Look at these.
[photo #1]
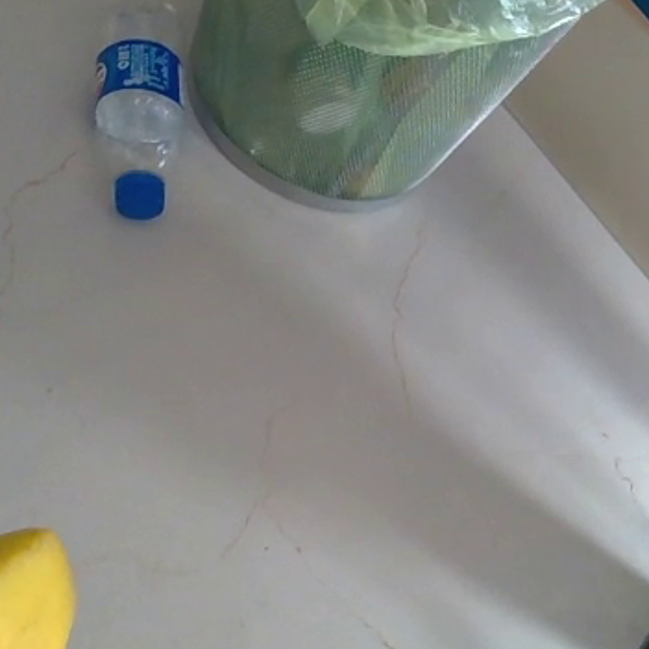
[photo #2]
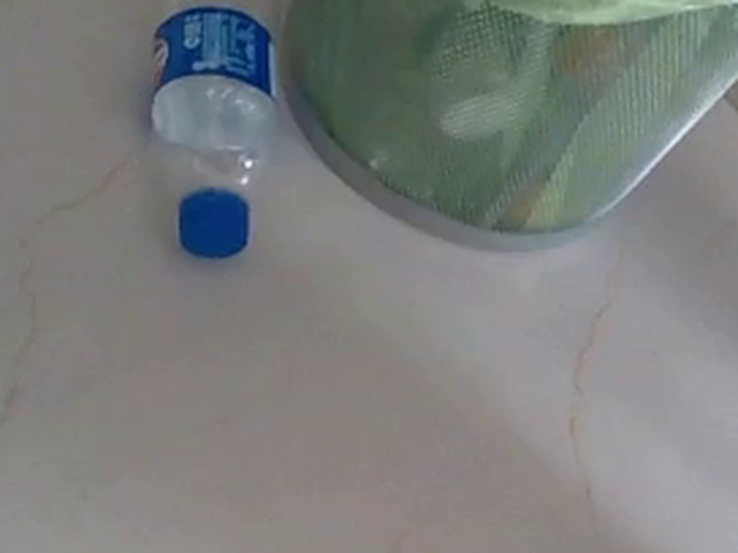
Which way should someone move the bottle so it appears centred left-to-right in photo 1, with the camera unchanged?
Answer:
Right.
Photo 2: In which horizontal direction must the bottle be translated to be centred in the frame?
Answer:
Right.
